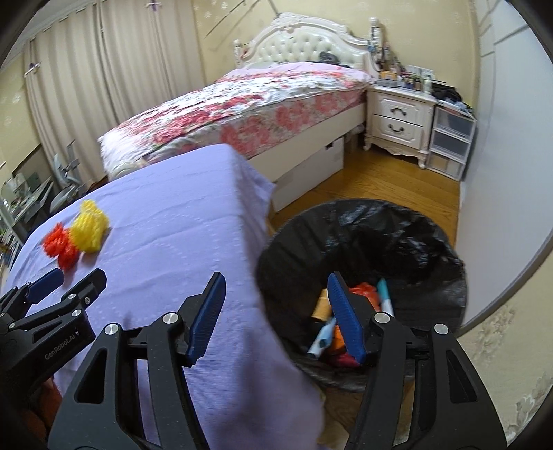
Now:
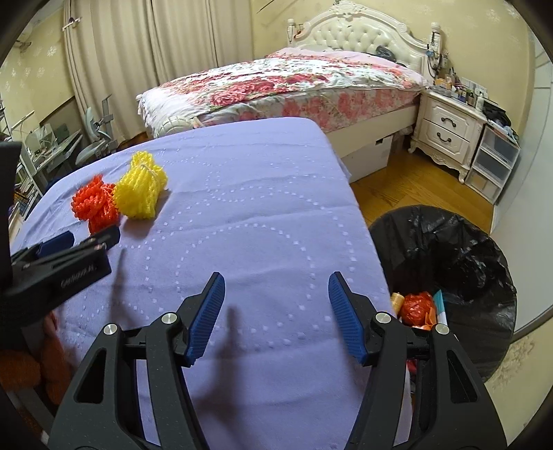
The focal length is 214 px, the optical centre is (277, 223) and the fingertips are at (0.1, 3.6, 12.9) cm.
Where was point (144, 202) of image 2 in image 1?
[90, 239]
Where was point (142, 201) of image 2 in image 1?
[89, 238]
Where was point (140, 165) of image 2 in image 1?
[86, 211]
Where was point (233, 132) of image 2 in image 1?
[161, 169]
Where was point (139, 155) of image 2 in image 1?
[85, 203]
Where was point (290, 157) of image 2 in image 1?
[193, 184]
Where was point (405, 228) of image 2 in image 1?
[321, 225]
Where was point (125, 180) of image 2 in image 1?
[75, 224]
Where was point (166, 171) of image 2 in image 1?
[107, 213]
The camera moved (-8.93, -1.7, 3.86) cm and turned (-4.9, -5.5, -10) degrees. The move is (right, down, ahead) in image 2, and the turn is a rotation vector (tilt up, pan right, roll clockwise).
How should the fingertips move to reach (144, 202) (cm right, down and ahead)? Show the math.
Match in image 1: (90, 239)
Lens distortion: too large to triangulate
Depth: about 17.6 cm
Right of the camera: about -12.8 cm
Down from the camera: about -2.0 cm
Offset = (right, down, depth) - fingertips = (-12.8, -2.0, 17.6) - (0.1, 3.6, 12.9) = (-12.9, -5.6, 4.7) cm
Between the fingers? no
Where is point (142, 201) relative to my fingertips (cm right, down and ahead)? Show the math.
Match in image 1: (89, 238)
Lens distortion: too large to triangulate
Depth: about 17.4 cm
Right of the camera: about -12.8 cm
Down from the camera: about -2.1 cm
Offset = (right, down, depth) - fingertips = (-12.8, -2.1, 17.4) - (0.1, 3.6, 12.9) = (-12.9, -5.7, 4.5) cm
Between the fingers? no
